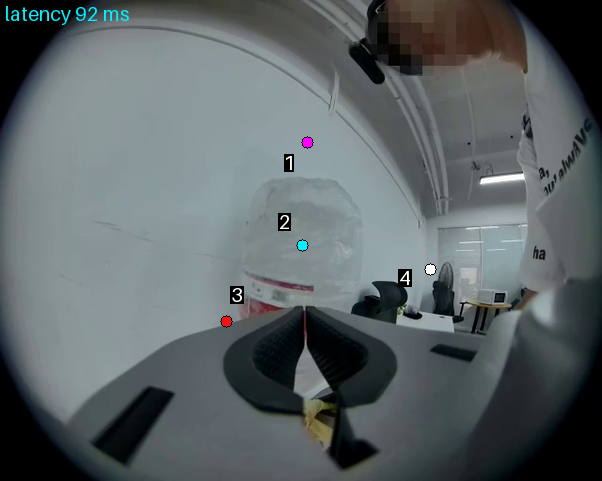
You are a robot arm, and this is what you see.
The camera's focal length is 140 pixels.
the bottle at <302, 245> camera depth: 21 cm
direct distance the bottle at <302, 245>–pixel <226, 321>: 32 cm
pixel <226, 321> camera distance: 32 cm
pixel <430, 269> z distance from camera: 266 cm
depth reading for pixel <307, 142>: 54 cm
